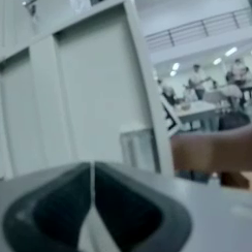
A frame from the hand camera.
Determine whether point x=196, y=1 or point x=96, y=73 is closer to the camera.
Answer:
point x=96, y=73
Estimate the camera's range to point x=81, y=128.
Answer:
0.2 m
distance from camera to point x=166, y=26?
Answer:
5.6 m
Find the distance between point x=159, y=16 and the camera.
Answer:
5.6 m
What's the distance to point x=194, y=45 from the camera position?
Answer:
5.7 m
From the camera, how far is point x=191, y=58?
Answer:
6.1 m
